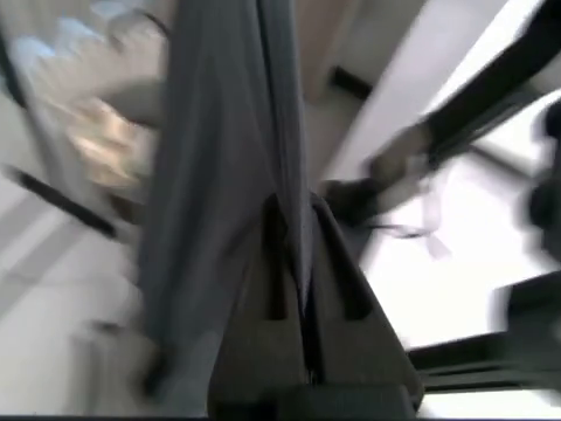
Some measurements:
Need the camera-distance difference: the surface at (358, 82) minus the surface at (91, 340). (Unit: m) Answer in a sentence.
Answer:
Along the optical axis, the surface at (358, 82) is offset behind the surface at (91, 340) by 0.771 metres.
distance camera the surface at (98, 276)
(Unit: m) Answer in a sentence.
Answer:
Judging by eye, the surface at (98, 276) is 1.041 metres from the camera.
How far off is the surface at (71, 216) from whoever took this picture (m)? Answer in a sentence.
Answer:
The surface at (71, 216) appears at a camera distance of 1.102 metres.
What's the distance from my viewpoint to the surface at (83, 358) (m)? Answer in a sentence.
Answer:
The surface at (83, 358) sits 0.930 metres from the camera.
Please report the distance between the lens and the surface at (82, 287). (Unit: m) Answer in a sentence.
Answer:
Relative to the camera, the surface at (82, 287) sits at a depth of 1.013 metres.
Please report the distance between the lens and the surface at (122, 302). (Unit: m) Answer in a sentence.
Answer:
In this image, the depth of the surface at (122, 302) is roughly 1.025 metres.
